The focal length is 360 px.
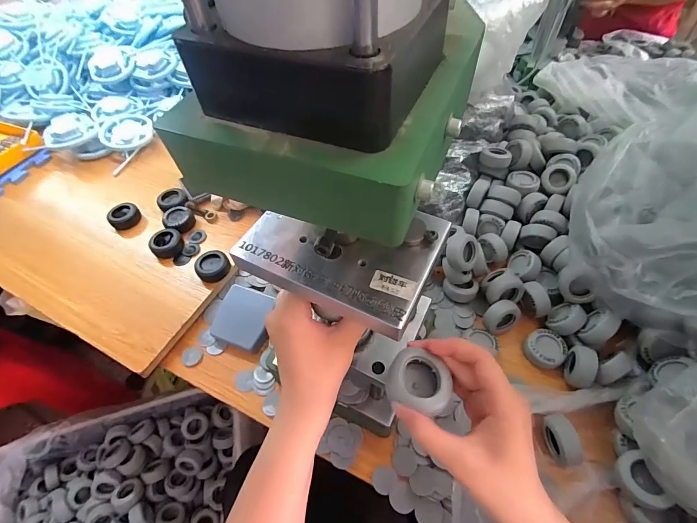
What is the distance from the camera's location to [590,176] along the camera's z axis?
465 millimetres

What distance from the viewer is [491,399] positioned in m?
0.24

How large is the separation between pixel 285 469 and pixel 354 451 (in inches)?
6.21

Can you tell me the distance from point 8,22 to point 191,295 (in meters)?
0.85

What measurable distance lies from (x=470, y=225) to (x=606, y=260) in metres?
0.19

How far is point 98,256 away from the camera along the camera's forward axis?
21.26 inches

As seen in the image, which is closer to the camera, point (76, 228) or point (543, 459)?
point (543, 459)

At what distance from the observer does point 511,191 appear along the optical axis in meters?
0.53

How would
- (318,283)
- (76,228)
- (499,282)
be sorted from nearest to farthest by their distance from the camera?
(318,283) < (499,282) < (76,228)

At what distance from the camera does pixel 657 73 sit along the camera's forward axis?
528 mm

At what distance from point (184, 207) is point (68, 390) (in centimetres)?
63.5

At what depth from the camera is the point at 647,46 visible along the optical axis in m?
0.78

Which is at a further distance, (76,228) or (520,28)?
(76,228)

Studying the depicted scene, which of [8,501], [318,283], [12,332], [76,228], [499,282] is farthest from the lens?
[12,332]

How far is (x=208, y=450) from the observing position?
0.67m

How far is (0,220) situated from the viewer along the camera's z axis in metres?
0.59

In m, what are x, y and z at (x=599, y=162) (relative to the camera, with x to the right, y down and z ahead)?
(0.341, -0.135, 0.474)

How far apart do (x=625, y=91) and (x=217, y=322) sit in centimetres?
75.8

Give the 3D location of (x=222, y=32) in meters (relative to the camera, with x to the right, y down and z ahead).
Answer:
(-0.048, -0.087, 0.134)

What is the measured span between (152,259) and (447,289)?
0.44 metres

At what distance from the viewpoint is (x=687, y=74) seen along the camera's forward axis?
1.677 feet

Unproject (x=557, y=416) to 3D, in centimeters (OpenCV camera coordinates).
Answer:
(22.7, 16.8, 38.8)

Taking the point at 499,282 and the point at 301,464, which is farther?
the point at 499,282
